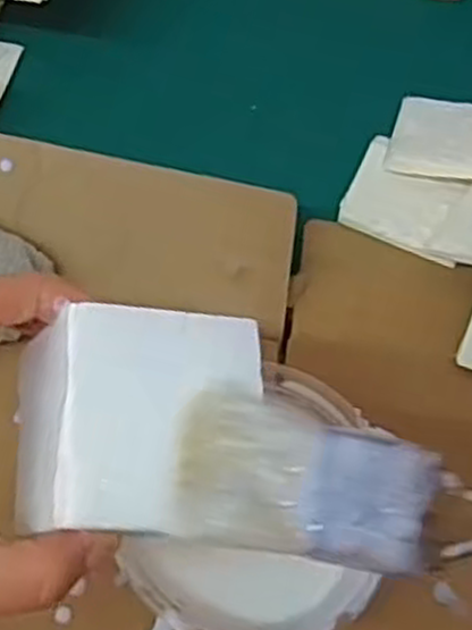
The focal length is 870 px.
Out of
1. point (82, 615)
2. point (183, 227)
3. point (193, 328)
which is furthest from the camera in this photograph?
point (183, 227)

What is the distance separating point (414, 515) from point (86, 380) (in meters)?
0.101

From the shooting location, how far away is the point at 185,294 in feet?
1.548

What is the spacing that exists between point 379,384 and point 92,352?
0.240 meters

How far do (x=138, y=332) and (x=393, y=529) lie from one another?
3.64 inches

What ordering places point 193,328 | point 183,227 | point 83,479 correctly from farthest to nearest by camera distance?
1. point 183,227
2. point 193,328
3. point 83,479

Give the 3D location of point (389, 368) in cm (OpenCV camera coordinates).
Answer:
(8.0, 2.7, 47.7)

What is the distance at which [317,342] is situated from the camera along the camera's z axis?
1.585 ft

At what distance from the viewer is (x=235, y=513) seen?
0.264 metres

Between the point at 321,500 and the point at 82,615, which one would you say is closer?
the point at 321,500

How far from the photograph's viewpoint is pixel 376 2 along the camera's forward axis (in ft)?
2.078

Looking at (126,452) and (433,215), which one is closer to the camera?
(126,452)

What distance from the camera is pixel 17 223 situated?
467 millimetres

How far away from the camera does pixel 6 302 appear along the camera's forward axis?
27.4 centimetres

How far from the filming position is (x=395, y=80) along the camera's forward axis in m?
0.649

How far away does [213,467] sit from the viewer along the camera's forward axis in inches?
10.47

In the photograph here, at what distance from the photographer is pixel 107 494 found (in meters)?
0.259

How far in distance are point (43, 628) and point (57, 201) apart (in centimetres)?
21.0

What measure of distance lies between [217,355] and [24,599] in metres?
0.091

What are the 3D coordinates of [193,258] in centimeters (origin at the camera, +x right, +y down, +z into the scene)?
(-2.3, -3.1, 46.9)

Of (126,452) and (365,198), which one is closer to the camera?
(126,452)

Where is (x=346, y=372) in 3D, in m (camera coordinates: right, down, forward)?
(0.058, 0.029, 0.479)
